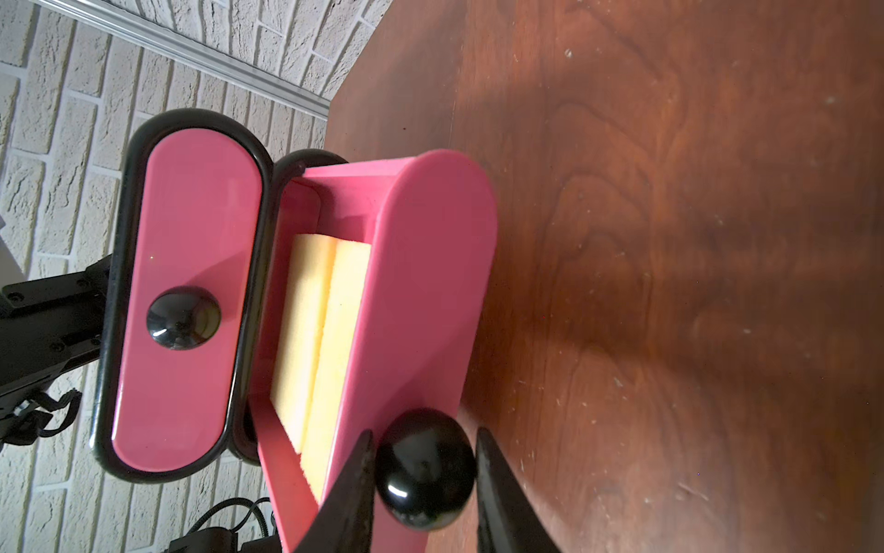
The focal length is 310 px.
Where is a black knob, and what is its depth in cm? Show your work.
Location: (425, 461)
Endpoints: (376, 455), (473, 483)
Size in pixels = √((473 − 376)² + (483 − 455)²) = 101 px
Actual size ≈ 2.7 cm
Depth = focal length × actual size ÷ size in pixels = 310 × 2.7 ÷ 101 = 8.3 cm
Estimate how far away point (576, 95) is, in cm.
14.8
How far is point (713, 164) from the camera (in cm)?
10.0
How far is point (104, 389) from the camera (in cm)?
15.6
